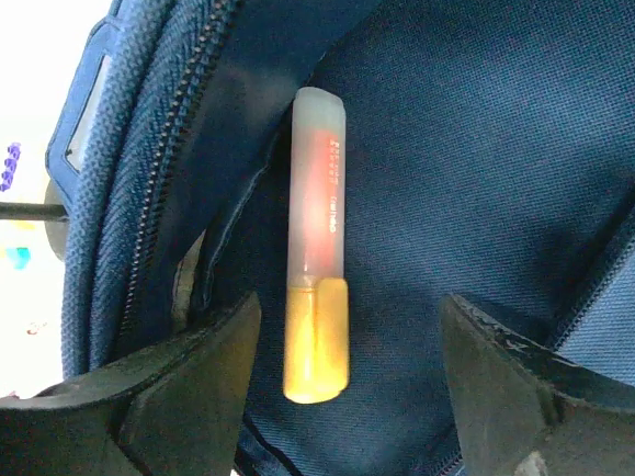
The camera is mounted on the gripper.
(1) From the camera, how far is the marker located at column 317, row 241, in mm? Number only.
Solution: 158
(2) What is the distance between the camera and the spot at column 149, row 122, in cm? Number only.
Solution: 8.8
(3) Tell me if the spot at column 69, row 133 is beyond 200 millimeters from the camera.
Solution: yes
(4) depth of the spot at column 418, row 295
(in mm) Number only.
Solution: 160
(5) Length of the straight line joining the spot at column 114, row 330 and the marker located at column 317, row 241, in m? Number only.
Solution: 0.073
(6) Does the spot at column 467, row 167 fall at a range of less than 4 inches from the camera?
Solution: no
